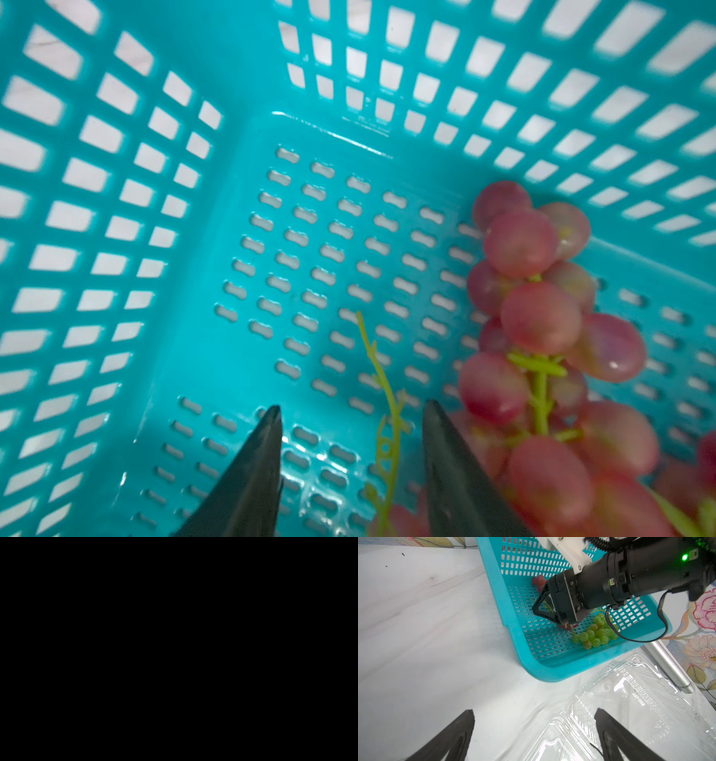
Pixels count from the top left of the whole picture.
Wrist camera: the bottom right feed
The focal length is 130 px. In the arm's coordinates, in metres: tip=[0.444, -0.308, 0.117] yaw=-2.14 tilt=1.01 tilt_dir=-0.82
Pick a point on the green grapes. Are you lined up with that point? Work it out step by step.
Green grapes: at (592, 633)
Going straight down, the gripper lands at: (509, 718)
Error right in the image ≈ 0.151 m
Error up in the image ≈ 0.145 m
Image right, in the arm's axes = (cos(yaw), sin(yaw)) = (cos(-2.14), sin(-2.14)) = (-0.539, -0.842)
Image up, in the arm's axes = (-sin(yaw), cos(yaw)) = (0.842, -0.539)
Move = error right · image right + error up · image up = 0.151 · (-0.539, -0.842) + 0.145 · (0.842, -0.539) = (0.041, -0.205) m
Target = tip + move = (0.444, -0.308) + (0.041, -0.205) = (0.485, -0.513) m
Distance to move = √(0.041² + (-0.205)²) = 0.209 m
Lined up (within 0.02 m)? 0.209 ≥ 0.02, so no
